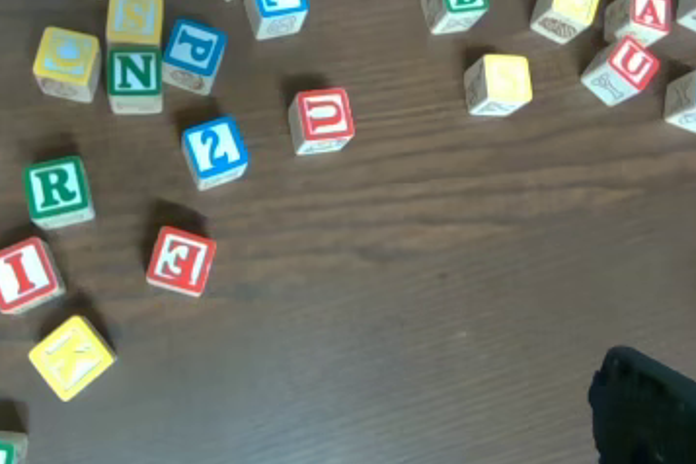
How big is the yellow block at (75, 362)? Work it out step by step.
Physical size ≈ 3.1 cm
Endpoints: (51, 333), (91, 381)
Size in pixels = √((91 − 51)² + (381 − 333)²) = 62 px
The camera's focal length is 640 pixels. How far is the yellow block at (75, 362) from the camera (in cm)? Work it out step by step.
Distance = focal length × physical size / size in pixels = 640 × 3.1 / 62 = 32.0 cm
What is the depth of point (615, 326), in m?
0.397
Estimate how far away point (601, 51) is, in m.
0.435
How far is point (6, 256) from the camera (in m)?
0.317
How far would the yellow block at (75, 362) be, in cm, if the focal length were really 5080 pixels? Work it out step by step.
Distance = focal length × physical size / size in pixels = 5080 × 3.1 / 62 = 254.0 cm
